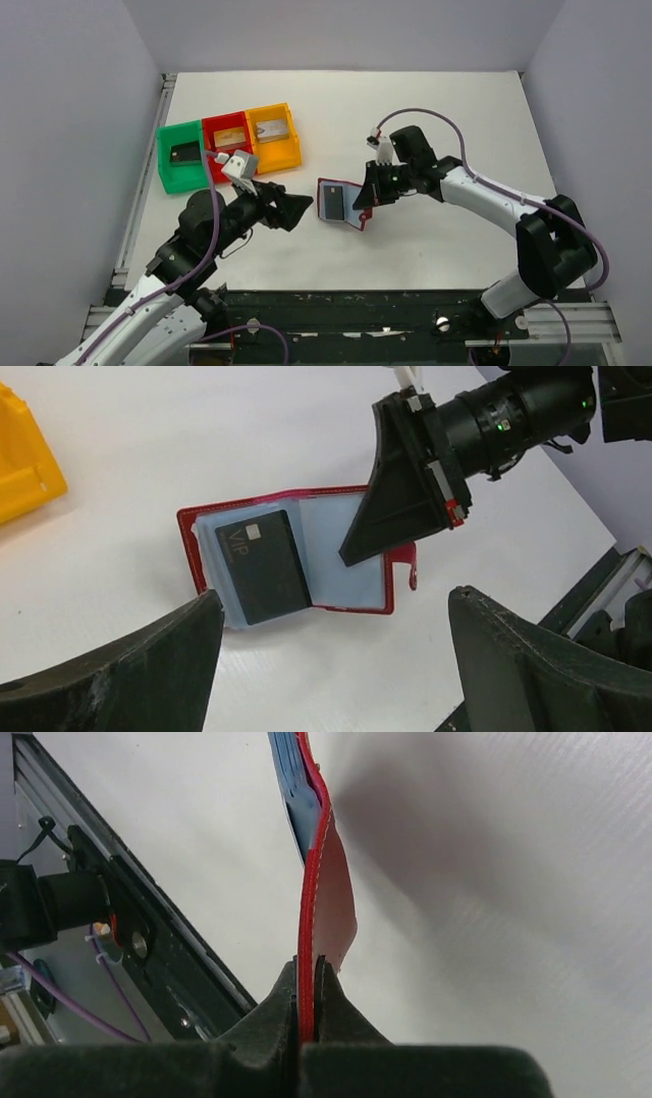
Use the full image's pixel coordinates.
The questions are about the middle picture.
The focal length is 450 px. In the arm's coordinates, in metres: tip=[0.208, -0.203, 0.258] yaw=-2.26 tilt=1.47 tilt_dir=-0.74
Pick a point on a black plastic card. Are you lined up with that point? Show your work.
Black plastic card: pixel (262, 566)
Going straight down, the gripper lands at: (203, 726)
Offset right in the picture ~ 0.011 m
Offset up in the picture ~ 0.101 m
Picture right, in the arm's axes = (cos(yaw), sin(yaw)) = (cos(-2.26), sin(-2.26)) = (-0.636, -0.772)
Picture up, in the arm's axes = (-sin(yaw), cos(yaw)) = (0.772, -0.636)
Move = offset right * picture right + offset up * picture up = 0.011 * (-0.636, -0.772) + 0.101 * (0.772, -0.636) = (0.071, -0.073) m
New position = tip + move = (0.208, -0.203) + (0.071, -0.073) = (0.279, -0.276) m
Length of the move = sqrt(0.071**2 + (-0.073)**2) = 0.102 m
Lined up (within 0.02 m)? 0.102 >= 0.02, so no
